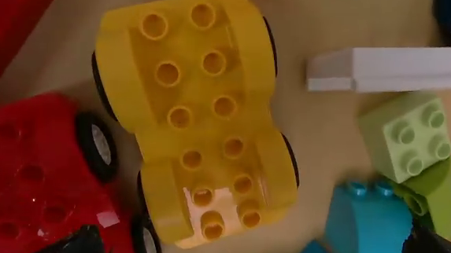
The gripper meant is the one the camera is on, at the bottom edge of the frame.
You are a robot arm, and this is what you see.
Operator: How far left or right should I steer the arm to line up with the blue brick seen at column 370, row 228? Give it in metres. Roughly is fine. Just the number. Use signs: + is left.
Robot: -0.06
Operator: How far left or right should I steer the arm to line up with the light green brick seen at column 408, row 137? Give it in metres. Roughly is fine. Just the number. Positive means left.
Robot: -0.07
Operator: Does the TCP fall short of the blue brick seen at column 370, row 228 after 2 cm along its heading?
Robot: Yes
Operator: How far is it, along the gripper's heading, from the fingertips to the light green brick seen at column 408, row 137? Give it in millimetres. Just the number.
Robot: 56
